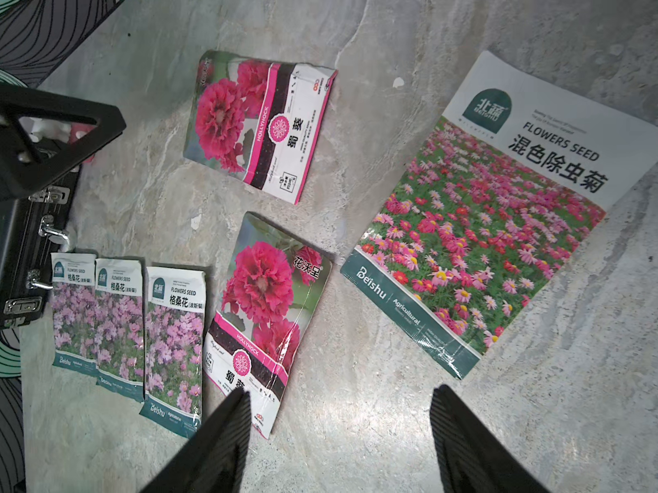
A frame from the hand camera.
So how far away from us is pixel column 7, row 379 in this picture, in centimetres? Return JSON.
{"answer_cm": 56.9}

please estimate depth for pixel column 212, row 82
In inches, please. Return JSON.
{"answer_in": 11.7}

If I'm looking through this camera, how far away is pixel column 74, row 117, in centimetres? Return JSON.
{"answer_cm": 20.1}

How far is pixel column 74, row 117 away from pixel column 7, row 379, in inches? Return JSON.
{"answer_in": 26.8}

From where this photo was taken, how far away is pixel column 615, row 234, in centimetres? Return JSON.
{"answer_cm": 15.4}

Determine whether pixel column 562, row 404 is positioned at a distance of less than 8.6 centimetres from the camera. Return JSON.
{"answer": false}

